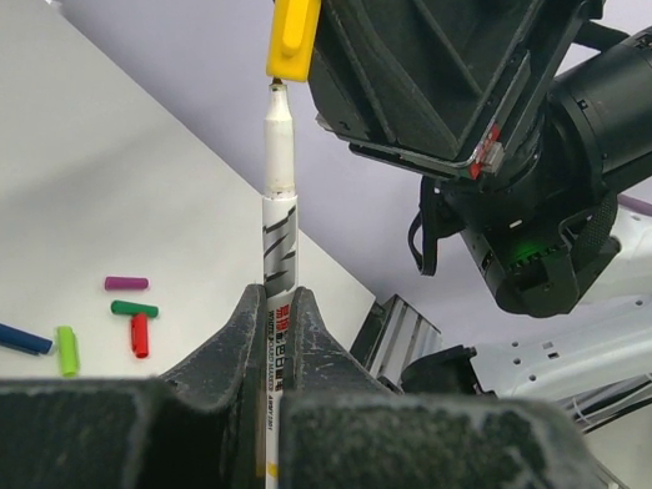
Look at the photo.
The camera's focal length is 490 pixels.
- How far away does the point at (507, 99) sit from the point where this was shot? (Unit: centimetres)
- 17.3 centimetres
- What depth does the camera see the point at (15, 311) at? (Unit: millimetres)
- 377 millimetres
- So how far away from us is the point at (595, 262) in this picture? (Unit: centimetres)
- 28.6 centimetres
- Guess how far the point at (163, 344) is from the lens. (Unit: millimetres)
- 444 millimetres
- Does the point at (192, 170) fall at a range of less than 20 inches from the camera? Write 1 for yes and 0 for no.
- 0
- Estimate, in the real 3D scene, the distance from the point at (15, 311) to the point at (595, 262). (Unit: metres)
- 0.414 metres
